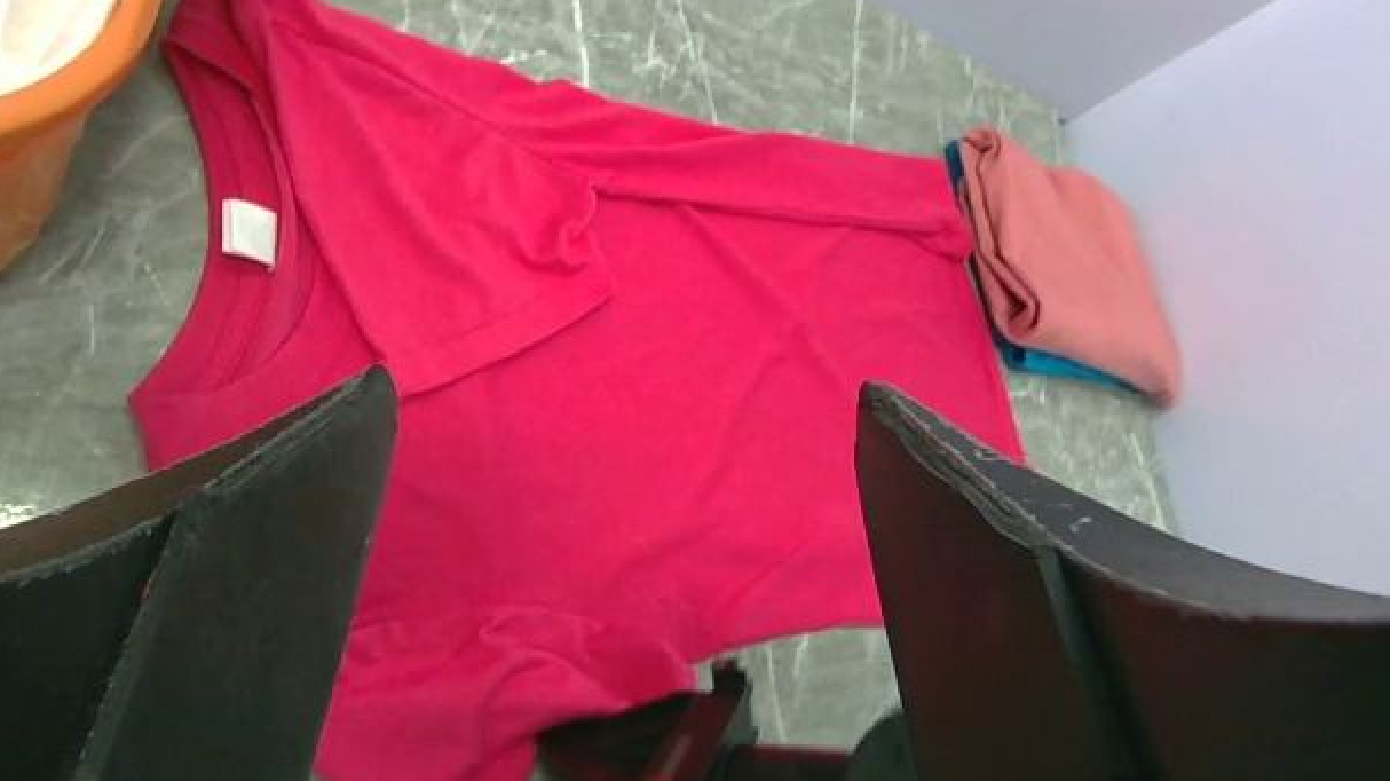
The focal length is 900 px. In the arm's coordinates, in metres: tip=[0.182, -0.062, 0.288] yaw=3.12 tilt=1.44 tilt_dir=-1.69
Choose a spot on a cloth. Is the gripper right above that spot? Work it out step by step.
Cloth: at (628, 310)
Going straight down, the gripper lands at: (220, 624)
Offset right in the image ≈ 0.179 m
Offset up in the image ≈ 0.196 m
Image right, in the arm's axes = (cos(yaw), sin(yaw)) = (cos(3.12), sin(3.12)) = (-1.000, 0.022)
Image up, in the arm's axes = (-sin(yaw), cos(yaw)) = (-0.022, -1.000)
Move = offset right × image right + offset up × image up = 0.179 × (-1.000, 0.022) + 0.196 × (-0.022, -1.000) = (-0.183, -0.192) m
New position = tip + move = (0.182, -0.062) + (-0.183, -0.192) = (-0.001, -0.254) m
Distance to move = √((-0.183)² + (-0.192)²) = 0.265 m
Lined up (within 0.02 m)? 0.265 ≥ 0.02, so no
